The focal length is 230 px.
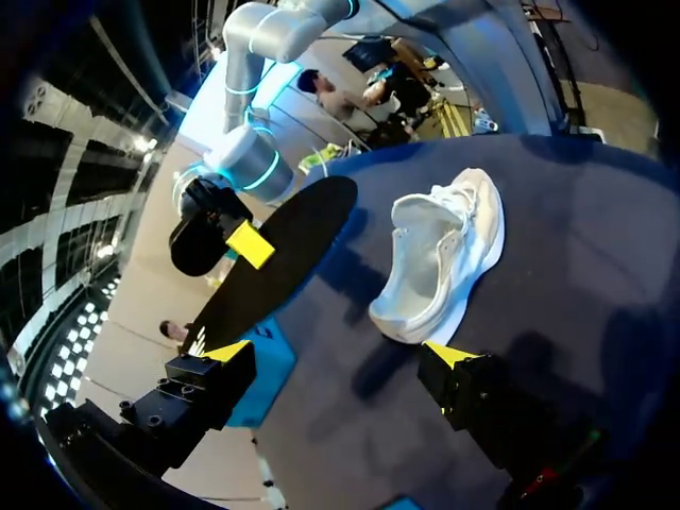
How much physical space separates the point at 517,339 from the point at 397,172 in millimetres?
465

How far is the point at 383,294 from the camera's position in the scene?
0.28m

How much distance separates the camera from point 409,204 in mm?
237

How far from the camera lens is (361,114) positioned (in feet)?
5.41

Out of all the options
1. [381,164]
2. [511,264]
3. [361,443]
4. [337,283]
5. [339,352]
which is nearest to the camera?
[511,264]

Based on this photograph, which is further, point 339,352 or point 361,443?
point 339,352

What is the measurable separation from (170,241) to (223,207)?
0.08 m

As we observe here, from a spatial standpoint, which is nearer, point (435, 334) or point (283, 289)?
point (283, 289)

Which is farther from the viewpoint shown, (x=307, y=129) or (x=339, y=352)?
(x=307, y=129)

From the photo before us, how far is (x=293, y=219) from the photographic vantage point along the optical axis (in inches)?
7.36

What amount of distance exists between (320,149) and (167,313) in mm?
2497

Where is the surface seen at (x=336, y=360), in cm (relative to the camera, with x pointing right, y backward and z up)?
(-0.4, -42.0, -20.2)

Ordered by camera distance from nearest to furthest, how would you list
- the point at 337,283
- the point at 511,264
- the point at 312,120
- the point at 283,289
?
1. the point at 283,289
2. the point at 511,264
3. the point at 337,283
4. the point at 312,120

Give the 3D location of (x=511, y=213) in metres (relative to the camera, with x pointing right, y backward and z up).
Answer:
(0.266, -0.264, 0.073)

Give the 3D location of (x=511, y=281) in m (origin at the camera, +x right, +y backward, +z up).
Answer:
(0.232, -0.235, -0.028)

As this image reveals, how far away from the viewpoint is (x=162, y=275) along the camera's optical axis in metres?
2.12

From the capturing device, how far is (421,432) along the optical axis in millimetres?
230

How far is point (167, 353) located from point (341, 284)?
2335 millimetres

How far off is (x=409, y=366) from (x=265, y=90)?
1977mm

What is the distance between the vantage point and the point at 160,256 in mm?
2026

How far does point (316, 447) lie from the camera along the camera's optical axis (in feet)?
1.12

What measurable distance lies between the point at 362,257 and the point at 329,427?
1.206 ft

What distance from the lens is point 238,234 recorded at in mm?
174
